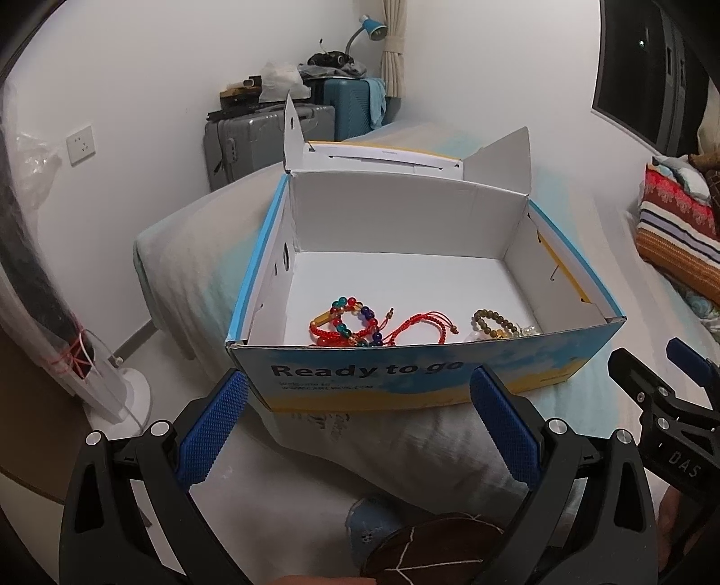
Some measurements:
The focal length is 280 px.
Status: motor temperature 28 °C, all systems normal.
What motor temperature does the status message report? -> The motor temperature is 28 °C.
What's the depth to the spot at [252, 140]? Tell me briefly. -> Close to 0.666 m.
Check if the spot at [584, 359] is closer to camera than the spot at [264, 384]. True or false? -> False.
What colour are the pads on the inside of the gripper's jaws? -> The pads are blue.
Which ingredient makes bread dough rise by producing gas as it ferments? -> Yeast.
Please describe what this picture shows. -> An open cardboard box with several beaded and corded bracelets inside sits on a bed, with suitcases against the wall behind it and a gripper in the foreground.
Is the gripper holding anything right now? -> No, the gripper's jaws are open and nothing is between them.
